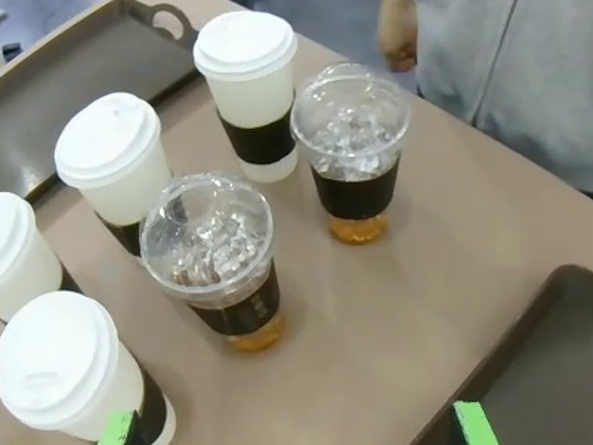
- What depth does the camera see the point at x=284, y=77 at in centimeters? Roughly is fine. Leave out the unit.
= 46
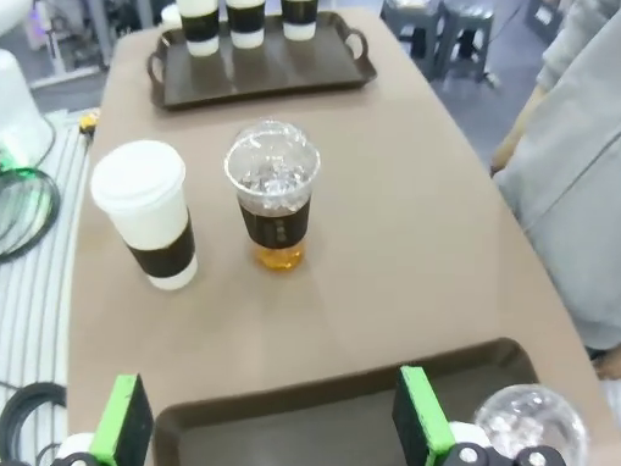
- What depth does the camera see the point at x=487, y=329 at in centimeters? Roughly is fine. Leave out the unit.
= 47
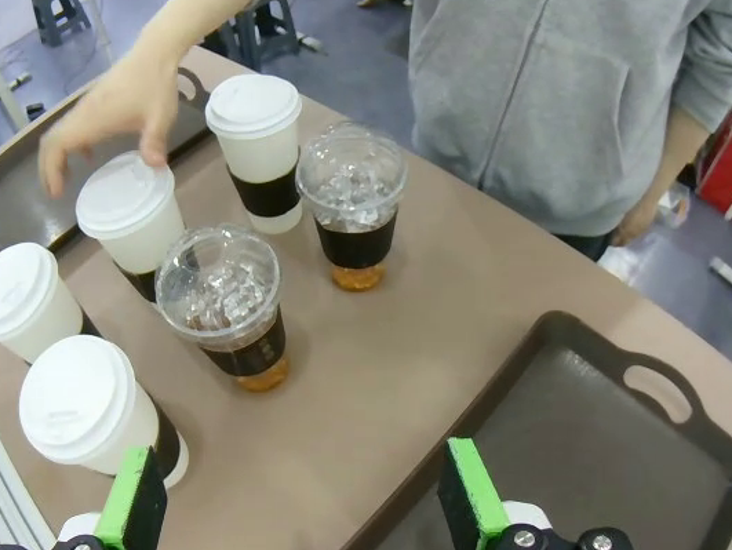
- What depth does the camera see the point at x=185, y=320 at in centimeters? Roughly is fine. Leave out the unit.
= 32
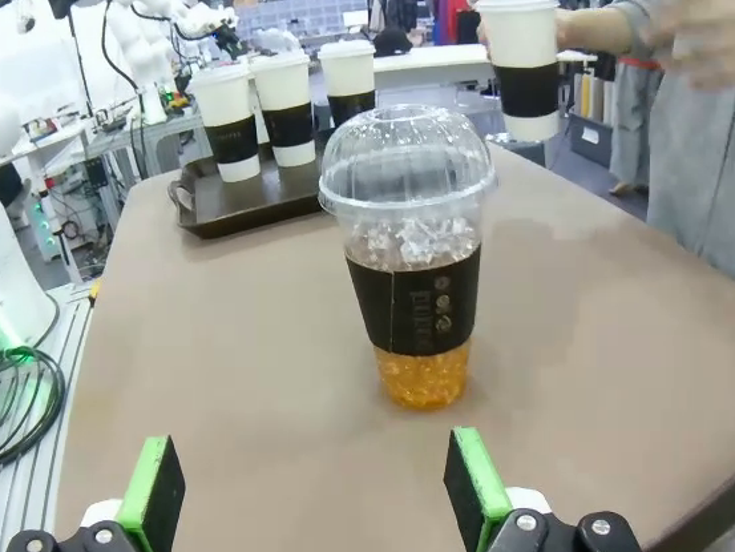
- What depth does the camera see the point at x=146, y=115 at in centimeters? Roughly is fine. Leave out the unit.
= 208
